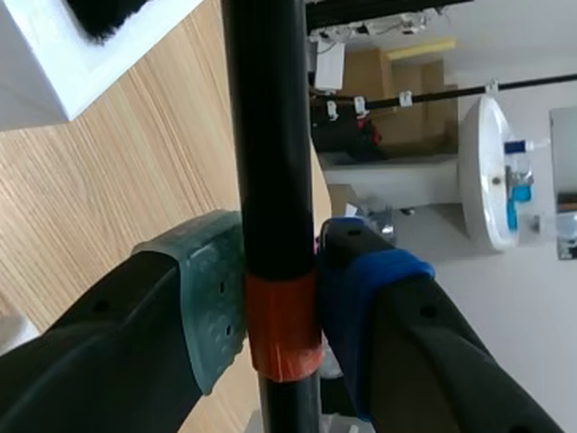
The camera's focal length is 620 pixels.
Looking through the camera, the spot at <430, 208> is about 256 centimetres away.
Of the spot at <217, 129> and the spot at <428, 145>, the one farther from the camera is the spot at <428, 145>.
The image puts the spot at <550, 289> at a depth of 229 centimetres.
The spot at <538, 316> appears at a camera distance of 229 centimetres.
